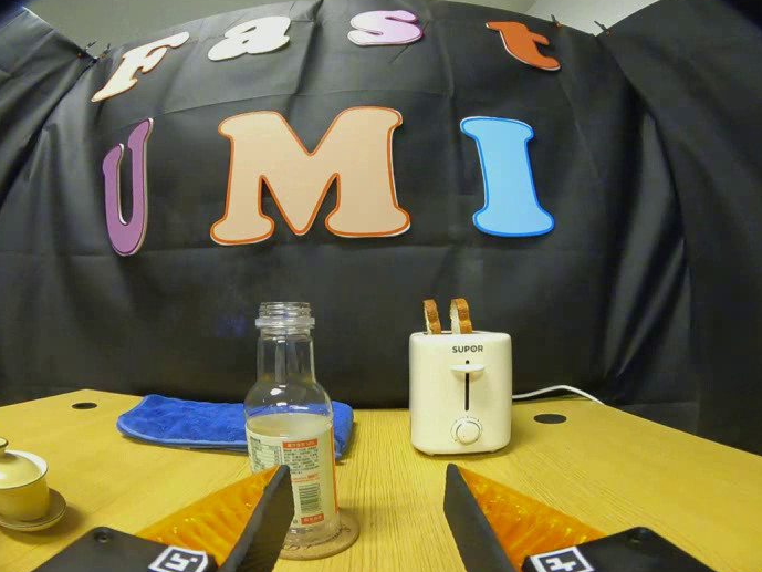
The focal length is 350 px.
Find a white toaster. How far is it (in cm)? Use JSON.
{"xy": [460, 388], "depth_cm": 38.0}
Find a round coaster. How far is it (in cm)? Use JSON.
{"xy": [326, 548], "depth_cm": 20.3}
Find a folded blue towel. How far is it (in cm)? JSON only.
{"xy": [190, 424], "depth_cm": 42.5}
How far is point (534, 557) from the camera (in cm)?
6.3
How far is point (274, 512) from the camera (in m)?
0.112
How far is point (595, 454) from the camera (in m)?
0.339
